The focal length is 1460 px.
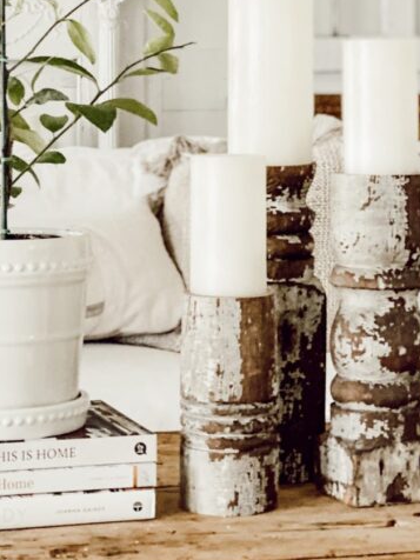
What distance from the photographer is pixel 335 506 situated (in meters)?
1.39

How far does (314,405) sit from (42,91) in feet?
1.35

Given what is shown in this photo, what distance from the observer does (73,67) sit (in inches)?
54.2

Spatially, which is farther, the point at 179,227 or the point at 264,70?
the point at 179,227

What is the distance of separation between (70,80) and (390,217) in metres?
1.36

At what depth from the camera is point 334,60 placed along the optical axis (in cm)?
516

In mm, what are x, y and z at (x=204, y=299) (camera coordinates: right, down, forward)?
(-5, 17, 1314)

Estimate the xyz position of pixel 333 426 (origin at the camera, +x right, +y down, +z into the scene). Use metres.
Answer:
(0.12, 0.14, 1.42)

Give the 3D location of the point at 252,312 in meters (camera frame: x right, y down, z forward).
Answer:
(0.04, 0.03, 1.31)

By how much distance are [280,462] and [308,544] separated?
0.65 feet

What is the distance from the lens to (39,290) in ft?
4.35

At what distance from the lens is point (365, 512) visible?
1.38m

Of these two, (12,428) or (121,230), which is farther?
(121,230)

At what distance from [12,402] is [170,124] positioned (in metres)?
1.48

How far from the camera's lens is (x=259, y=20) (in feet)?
4.57

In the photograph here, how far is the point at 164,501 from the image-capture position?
4.62ft

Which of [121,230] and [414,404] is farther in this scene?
[121,230]

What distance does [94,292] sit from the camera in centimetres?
252

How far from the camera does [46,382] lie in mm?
1351

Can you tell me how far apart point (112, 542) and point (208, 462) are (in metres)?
0.12

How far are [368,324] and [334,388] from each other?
73mm
